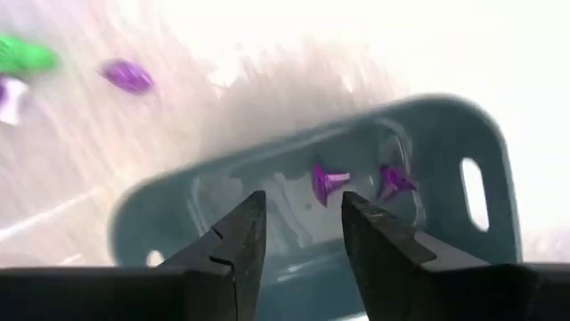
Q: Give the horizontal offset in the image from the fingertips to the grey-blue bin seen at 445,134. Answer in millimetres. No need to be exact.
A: Close to 61 millimetres to the right.
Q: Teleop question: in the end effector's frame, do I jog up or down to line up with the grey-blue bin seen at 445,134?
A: Shift up.
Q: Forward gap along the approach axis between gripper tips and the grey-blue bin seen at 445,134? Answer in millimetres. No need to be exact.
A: Close to 28 millimetres.
